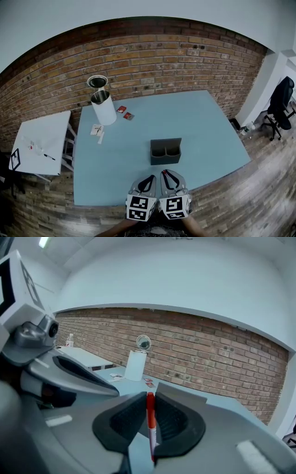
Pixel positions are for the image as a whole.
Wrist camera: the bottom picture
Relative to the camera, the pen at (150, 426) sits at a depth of 11.3 centimeters.
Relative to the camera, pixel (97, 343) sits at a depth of 106.7 centimeters.
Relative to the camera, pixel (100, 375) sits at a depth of 54.4 centimeters.
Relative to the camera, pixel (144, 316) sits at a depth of 85.2 centimeters.
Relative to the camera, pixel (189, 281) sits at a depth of 57.8 centimeters.
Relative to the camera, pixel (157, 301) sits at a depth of 67.7 centimeters.
